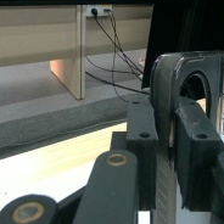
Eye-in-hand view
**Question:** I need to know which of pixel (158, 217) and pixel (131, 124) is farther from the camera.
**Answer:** pixel (158, 217)

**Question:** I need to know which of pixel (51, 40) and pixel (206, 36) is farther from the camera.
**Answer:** pixel (51, 40)

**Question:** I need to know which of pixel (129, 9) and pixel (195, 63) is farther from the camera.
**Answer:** pixel (129, 9)

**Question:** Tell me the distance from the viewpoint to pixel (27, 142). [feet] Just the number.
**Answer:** 5.0

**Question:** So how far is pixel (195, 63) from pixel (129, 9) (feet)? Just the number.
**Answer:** 5.7

